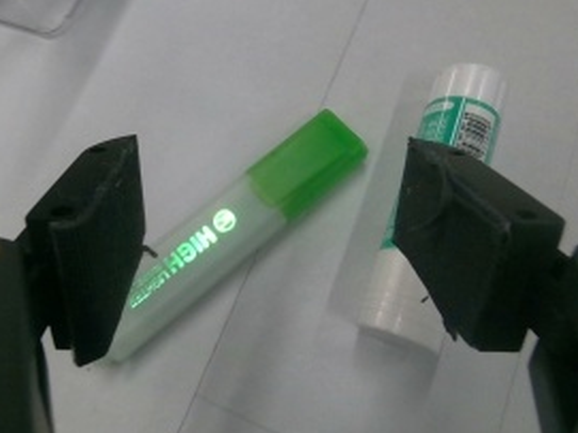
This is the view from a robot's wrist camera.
The range from the camera to the green marker at (x=237, y=233) is 16 centimeters.
In this image, the depth of the glue stick at (x=404, y=297) is roughly 14 centimeters.
The distance between the lens and the point at (x=551, y=205) is 17 centimeters.
For the point at (x=436, y=397) versus the point at (x=350, y=45), closer to the camera is the point at (x=436, y=397).
The camera's distance to the point at (x=58, y=94) comes out to 19 centimeters.
